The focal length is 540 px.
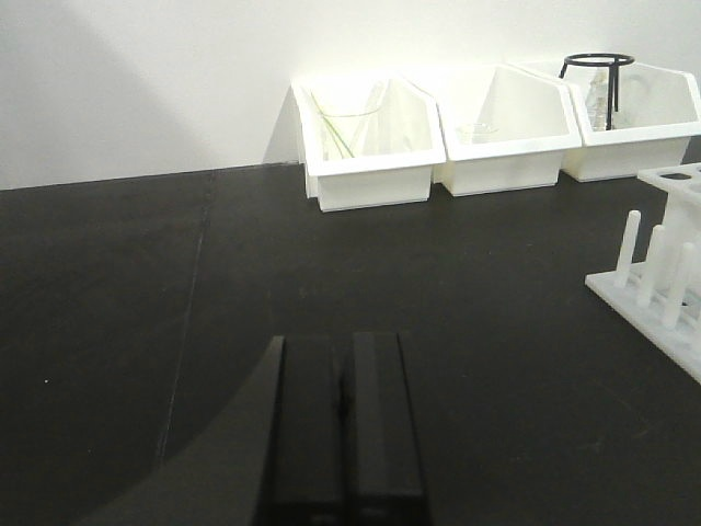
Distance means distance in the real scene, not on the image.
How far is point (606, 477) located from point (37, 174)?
77.4 cm

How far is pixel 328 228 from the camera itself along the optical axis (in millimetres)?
589

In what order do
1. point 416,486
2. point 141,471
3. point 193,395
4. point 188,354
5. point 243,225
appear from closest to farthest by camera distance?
point 416,486, point 141,471, point 193,395, point 188,354, point 243,225

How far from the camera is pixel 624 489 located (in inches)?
11.11

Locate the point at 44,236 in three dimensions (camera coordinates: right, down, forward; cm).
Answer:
(-33.4, -0.4, 61.5)

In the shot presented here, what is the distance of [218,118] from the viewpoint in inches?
30.48

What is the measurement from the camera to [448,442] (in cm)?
8.2

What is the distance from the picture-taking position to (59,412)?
36.0 cm

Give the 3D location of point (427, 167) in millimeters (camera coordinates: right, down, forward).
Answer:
(101, -82, 610)

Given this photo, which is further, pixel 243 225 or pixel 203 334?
pixel 243 225

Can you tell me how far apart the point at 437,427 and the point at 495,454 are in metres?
0.25

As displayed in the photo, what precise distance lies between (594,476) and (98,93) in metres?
0.72

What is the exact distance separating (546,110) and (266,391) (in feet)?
2.13

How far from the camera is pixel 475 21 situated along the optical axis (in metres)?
0.77

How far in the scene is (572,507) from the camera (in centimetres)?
27.5

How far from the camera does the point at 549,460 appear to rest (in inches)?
11.89

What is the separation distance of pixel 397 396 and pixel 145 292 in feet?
1.45

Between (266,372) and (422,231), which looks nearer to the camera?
(266,372)

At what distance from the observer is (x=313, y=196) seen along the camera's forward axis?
0.68m

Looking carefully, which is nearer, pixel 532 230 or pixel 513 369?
pixel 513 369

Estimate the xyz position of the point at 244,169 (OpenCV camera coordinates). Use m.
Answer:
(-0.138, -0.103, 0.791)

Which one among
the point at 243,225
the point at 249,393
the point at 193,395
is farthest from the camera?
the point at 243,225

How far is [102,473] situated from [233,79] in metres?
0.57
